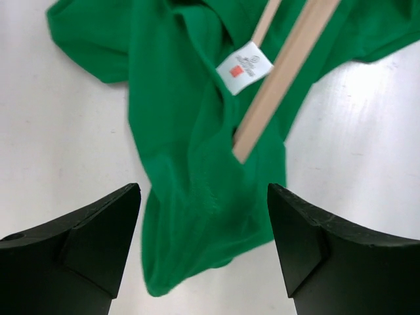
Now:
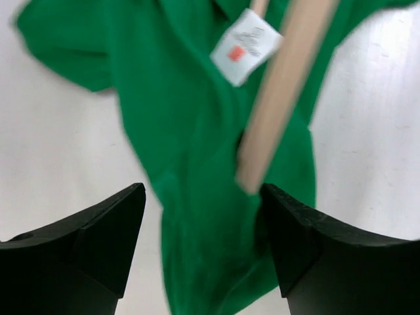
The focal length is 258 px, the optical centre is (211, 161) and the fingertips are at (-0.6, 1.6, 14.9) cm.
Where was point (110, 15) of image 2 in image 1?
[137, 21]
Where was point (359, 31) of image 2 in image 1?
[333, 74]
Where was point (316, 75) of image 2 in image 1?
[295, 102]
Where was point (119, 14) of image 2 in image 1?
[145, 22]
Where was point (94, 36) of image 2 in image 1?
[117, 35]
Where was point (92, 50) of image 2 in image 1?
[112, 47]
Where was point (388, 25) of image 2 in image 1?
[354, 73]
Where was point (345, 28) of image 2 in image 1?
[322, 70]
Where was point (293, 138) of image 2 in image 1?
[272, 145]
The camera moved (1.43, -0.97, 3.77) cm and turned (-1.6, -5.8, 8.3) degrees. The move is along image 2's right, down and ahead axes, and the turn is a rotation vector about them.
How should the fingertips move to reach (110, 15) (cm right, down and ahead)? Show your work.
Match in image 1: (137, 21)
Lens distortion: small
Corrected for the turn = (137, 21) rotated by (1.6, 5.8, -8.3) degrees = (144, 26)
Disparity in x = 144 − 110 = 34 px
Pixels from centre = 144 − 211 = -67 px
Depth = (focal length × move right − pixels from centre × move ahead) / disparity = (258 × 1.43 − (-67) × 3.77) / 34 = (368.94 − (-252.59)) / 34 = 621.53 / 34 = 18.3 cm
Right of the camera ≈ -7.3 cm
Down from the camera ≈ -10.5 cm
Offset = (right, down, depth) − fingertips = (-7.3, -10.5, 18.3) − (-0.6, 1.6, 14.9) = (-6.7, -12.1, 3.4) cm
Between the fingers? no
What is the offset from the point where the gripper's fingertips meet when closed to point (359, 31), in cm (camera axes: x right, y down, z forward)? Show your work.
Match in image 1: (333, 74)
Lens distortion: small
Corrected for the turn = (333, 74) rotated by (1.6, 5.8, -8.3) degrees = (353, 41)
Disparity in y = 41 − 31 = 10 px
Pixels from centre = 41 − 161 = -120 px
Depth = (focal length × move down − pixels from centre × move ahead) / disparity = (258 × (-0.97) − (-120) × 3.77) / 10 = (-250.26 − (-452.4)) / 10 = 202.14 / 10 = 20.2 cm
Right of the camera ≈ 11.8 cm
Down from the camera ≈ -10.3 cm
Offset = (right, down, depth) − fingertips = (11.8, -10.3, 20.2) − (-0.6, 1.6, 14.9) = (12.4, -11.9, 5.3) cm
Between the fingers? no
